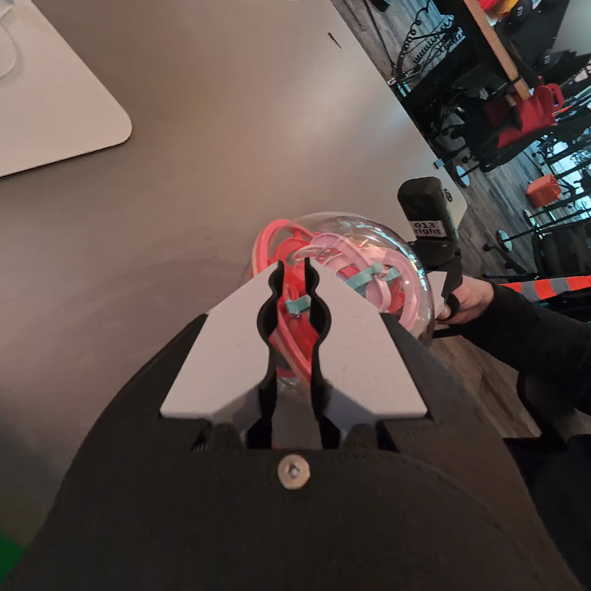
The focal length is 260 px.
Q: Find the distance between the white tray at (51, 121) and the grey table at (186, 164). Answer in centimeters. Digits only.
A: 11
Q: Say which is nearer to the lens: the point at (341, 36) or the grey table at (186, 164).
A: grey table at (186, 164)
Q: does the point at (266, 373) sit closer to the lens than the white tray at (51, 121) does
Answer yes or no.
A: yes
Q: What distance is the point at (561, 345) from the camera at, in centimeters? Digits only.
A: 36
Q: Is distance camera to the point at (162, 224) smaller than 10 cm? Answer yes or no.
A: no
